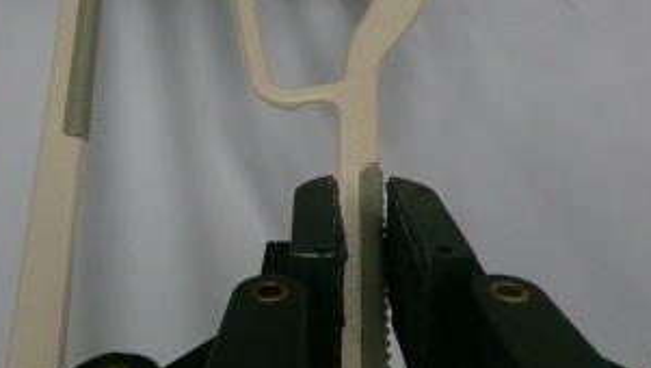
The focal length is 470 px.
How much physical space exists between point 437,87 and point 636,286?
100mm

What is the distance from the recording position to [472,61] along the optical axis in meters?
0.198

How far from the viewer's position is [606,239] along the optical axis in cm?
16.5

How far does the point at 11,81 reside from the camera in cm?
18.0

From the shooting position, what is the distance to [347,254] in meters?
0.089

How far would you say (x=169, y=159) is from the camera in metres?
0.169

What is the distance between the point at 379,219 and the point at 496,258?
3.19 inches

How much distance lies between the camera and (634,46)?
20.7cm

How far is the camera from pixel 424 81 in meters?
0.192

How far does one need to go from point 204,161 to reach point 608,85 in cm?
16.7

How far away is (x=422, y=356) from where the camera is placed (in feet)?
0.246

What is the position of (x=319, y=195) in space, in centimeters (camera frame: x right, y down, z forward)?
(-0.1, 0.2, 9.2)

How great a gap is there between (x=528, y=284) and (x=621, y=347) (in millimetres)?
107

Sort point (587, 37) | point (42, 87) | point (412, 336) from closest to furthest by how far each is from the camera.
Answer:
point (412, 336)
point (42, 87)
point (587, 37)

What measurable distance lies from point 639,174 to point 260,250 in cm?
14.4

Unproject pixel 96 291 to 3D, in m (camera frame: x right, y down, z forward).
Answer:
(-0.072, 0.034, 0.147)

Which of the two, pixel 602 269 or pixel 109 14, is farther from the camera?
pixel 109 14

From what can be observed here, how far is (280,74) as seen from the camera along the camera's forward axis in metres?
0.188

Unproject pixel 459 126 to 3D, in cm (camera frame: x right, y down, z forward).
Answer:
(5.2, -2.2, 18.3)

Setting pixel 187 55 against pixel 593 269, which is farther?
pixel 187 55

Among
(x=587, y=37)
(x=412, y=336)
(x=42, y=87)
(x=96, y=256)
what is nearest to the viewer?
(x=412, y=336)

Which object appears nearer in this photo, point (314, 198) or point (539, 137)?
point (314, 198)

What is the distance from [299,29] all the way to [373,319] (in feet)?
0.479
